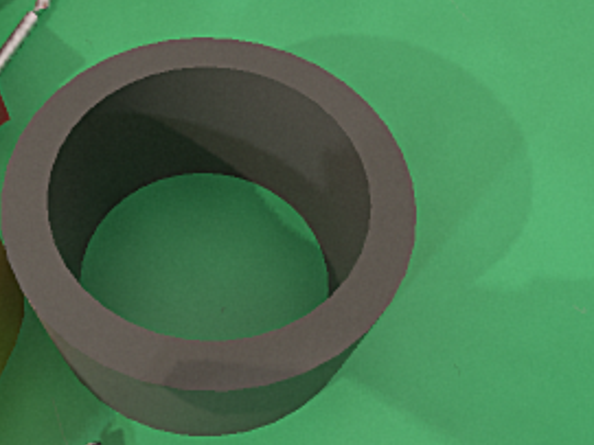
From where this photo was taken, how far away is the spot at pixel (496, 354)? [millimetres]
about 186 millimetres

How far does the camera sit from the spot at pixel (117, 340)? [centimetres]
about 12.0 centimetres

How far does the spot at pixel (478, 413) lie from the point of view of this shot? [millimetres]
about 176 millimetres

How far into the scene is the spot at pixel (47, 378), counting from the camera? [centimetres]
about 15.9 centimetres

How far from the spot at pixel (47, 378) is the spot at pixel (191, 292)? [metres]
about 0.049 metres

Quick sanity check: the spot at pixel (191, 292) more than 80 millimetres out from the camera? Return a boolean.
true

